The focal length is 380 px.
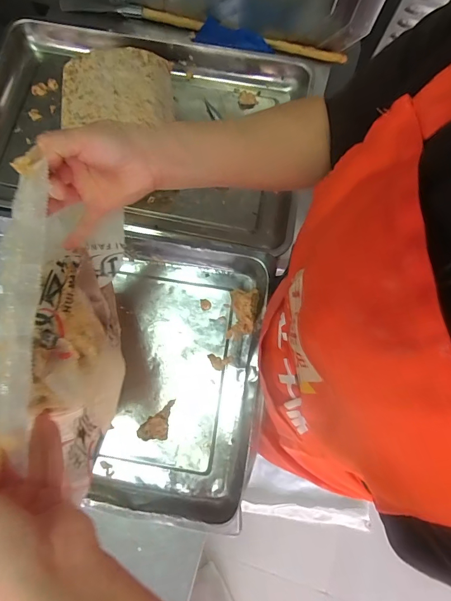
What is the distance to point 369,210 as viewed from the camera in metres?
0.24

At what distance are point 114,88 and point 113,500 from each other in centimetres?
62.1

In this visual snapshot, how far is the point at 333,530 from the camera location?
1.37 m

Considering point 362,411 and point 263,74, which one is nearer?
point 362,411

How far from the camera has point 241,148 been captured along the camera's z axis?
339 mm

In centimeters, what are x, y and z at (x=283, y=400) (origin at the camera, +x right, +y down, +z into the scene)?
(6.1, 11.0, 45.4)

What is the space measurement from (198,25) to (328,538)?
4.980 feet

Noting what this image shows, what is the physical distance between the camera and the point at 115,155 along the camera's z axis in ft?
0.98

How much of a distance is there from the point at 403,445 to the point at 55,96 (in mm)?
781

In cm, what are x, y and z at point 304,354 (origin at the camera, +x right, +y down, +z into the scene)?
(5.5, 3.8, 29.2)

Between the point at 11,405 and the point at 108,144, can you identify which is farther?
the point at 108,144

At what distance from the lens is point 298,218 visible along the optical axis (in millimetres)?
593

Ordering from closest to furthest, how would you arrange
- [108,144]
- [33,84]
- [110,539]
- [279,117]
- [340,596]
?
[108,144] < [279,117] < [110,539] < [33,84] < [340,596]

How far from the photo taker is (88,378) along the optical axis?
333 millimetres

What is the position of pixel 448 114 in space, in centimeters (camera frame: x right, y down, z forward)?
(11.5, -9.9, 20.5)

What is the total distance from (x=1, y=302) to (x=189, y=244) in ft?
1.21

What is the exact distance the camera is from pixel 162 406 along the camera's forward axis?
59.0 cm

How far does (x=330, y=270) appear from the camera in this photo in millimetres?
262

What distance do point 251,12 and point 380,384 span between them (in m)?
0.76

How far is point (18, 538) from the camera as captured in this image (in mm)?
201

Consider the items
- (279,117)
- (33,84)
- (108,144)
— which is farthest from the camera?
(33,84)

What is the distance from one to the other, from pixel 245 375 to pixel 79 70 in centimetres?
56.3

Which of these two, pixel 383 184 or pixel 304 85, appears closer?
pixel 383 184
